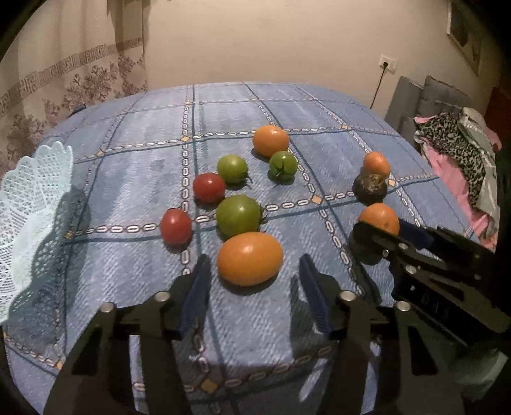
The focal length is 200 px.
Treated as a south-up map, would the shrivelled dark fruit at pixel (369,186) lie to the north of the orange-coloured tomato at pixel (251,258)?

no

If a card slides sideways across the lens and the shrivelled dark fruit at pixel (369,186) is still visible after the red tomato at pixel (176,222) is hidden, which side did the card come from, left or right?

left

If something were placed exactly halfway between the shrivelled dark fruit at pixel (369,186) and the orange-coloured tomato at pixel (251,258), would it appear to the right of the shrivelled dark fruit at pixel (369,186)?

no

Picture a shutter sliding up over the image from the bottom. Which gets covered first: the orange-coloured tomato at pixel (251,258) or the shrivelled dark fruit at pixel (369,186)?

the orange-coloured tomato

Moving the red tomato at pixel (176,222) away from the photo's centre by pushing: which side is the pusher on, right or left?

right

